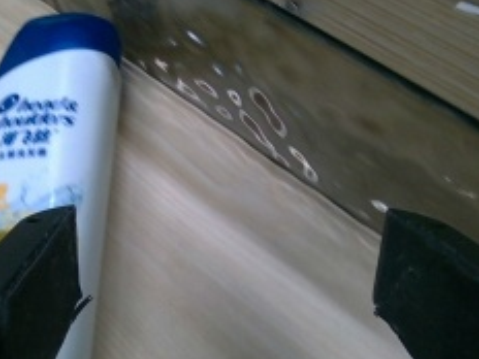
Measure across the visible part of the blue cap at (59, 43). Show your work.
Physical span ~ 4.7 cm
Opposite edges: (6, 51), (119, 35)
Span in the image = sqrt((119 - 6)**2 + (51 - 35)**2) = 114 px
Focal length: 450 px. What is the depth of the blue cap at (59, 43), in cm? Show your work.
Depth = focal length * physical span / span in the image = 450 * 4.7 / 114 = 18.6 cm
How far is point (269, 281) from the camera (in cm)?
17.0
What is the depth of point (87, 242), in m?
0.153
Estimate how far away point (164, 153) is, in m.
0.195
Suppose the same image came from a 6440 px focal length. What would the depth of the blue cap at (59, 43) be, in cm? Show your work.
Depth = focal length * physical span / span in the image = 6440 * 4.7 / 114 = 265.5 cm
